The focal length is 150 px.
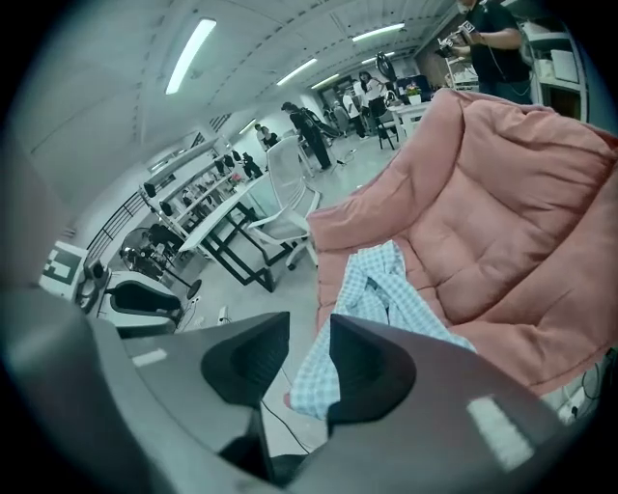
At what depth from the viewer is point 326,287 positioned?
53.9cm

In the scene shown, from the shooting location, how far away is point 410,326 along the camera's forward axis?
0.810 feet

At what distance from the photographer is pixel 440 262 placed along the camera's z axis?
0.341m

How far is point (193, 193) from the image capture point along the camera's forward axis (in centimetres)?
234.5

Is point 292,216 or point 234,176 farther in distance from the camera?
point 234,176

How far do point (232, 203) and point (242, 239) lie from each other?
163.9 cm

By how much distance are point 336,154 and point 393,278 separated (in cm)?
390.2

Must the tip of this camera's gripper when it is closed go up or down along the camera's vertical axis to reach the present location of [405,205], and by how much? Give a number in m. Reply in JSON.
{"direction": "up", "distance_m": 0.177}

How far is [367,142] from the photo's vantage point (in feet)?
10.445

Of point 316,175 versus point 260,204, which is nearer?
point 260,204

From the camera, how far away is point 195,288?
2047mm

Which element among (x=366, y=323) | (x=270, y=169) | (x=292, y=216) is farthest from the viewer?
(x=292, y=216)

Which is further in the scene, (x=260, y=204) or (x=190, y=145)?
(x=190, y=145)

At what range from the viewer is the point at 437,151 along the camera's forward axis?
30.9 cm

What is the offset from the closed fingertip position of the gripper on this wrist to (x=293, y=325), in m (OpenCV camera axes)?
(-0.135, 0.537, 0.828)

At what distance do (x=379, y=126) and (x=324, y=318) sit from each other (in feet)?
10.530

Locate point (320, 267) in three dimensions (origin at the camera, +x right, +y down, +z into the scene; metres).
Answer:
(0.028, 0.108, 0.597)

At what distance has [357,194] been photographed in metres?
0.517

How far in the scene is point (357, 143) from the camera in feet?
11.384

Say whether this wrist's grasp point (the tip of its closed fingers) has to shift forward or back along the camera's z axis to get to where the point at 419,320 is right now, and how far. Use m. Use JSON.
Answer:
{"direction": "forward", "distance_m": 0.135}

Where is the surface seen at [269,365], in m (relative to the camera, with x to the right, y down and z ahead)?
(-0.026, 0.075, 0.071)

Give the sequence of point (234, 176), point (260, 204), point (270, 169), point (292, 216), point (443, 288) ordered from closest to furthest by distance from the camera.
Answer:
point (443, 288)
point (270, 169)
point (292, 216)
point (234, 176)
point (260, 204)

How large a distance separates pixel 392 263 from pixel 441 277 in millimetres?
153

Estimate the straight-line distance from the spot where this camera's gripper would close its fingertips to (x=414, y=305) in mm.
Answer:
330

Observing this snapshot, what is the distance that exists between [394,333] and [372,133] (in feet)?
15.858

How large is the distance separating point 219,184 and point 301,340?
3.145m

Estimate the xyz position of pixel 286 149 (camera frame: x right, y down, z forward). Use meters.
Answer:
(-0.153, -0.528, 0.740)
